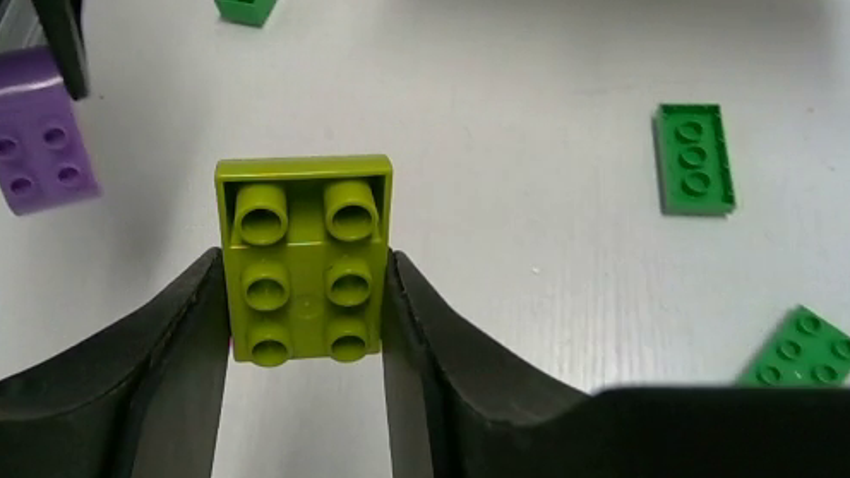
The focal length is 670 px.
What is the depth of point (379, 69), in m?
0.433
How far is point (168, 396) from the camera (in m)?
0.086
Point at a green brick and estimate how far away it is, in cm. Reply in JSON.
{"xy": [693, 160], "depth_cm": 36.0}
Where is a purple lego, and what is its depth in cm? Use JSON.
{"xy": [16, 95], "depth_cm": 22.0}
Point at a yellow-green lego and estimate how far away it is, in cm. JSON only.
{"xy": [305, 223], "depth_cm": 12.7}
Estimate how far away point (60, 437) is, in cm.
5.3
